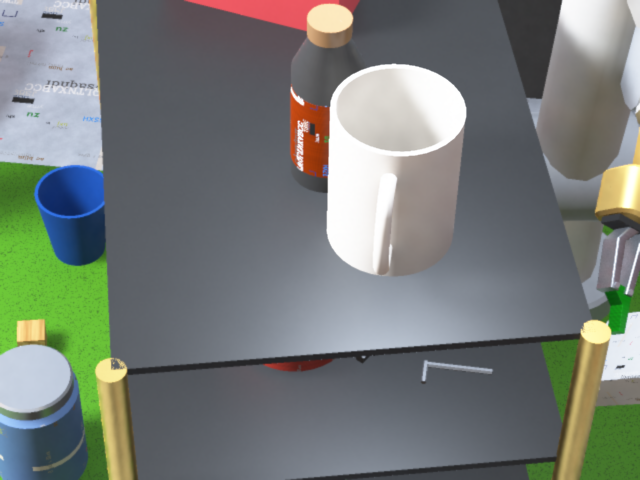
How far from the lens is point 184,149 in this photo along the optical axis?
122.9cm

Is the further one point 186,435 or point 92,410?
point 92,410

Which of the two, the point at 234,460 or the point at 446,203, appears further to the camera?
the point at 234,460

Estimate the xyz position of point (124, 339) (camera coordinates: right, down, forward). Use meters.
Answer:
(-0.127, 0.065, 1.105)

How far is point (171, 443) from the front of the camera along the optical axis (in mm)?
1216

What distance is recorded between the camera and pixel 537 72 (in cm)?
317.7

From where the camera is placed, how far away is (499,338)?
1111mm

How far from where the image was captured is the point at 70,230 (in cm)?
165.9

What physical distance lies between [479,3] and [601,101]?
6.33 inches

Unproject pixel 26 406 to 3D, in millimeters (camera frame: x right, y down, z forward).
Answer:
(-246, 140, 1429)

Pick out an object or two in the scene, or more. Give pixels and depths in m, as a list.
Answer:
- bottle (317, 90): 1.133 m
- hex key (450, 367): 1.264 m

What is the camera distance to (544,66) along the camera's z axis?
10.382 feet

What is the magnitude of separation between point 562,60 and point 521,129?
0.20m

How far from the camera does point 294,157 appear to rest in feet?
3.92

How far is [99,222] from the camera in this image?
65.74 inches

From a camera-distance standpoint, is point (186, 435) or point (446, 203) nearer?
point (446, 203)

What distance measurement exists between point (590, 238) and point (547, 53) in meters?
1.58

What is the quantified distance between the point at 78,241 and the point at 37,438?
281mm
